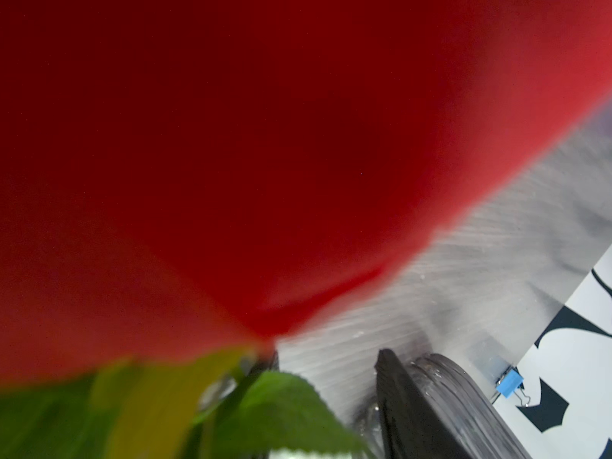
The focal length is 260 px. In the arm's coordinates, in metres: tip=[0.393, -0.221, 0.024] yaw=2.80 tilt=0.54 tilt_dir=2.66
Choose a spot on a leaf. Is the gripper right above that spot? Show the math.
Leaf: pixel (278, 409)
Going straight down, the gripper lands at: (306, 339)
Error right in the image ≈ -0.020 m
Error up in the image ≈ 0.011 m, ignoring height (the point only appears below the landing spot because of the viewpoint)
Image right, in the arm's axes = (cos(yaw), sin(yaw)) = (cos(2.80), sin(2.80)) = (-0.942, 0.335)
Image up, in the arm's axes = (-sin(yaw), cos(yaw)) = (-0.335, -0.942)
Move = error right * image right + error up * image up = -0.020 * (-0.942, 0.335) + 0.011 * (-0.335, -0.942) = (0.015, -0.017) m
Target = tip + move = (0.393, -0.221) + (0.015, -0.017) = (0.408, -0.238) m
Distance to move = sqrt(0.015^2 + (-0.017)^2) = 0.023 m
Lined up (within 0.02 m)? 0.023 >= 0.02, so no
